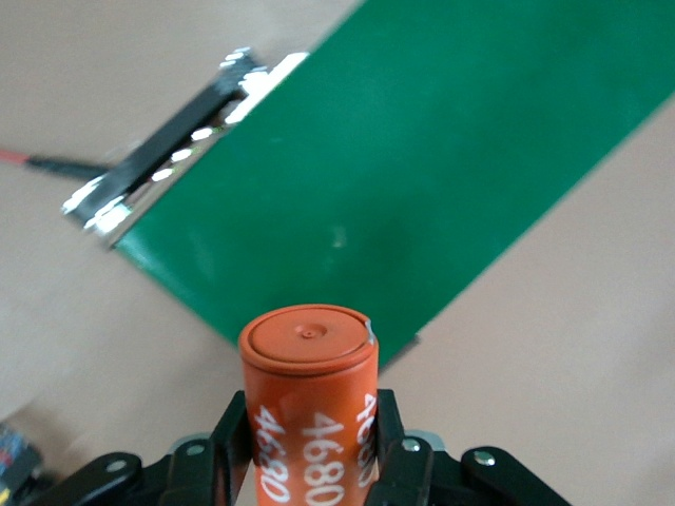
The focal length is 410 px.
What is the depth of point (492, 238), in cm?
22.5
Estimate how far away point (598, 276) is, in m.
0.328
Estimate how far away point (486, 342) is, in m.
0.328
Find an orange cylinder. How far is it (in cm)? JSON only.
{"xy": [308, 355], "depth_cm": 12.0}
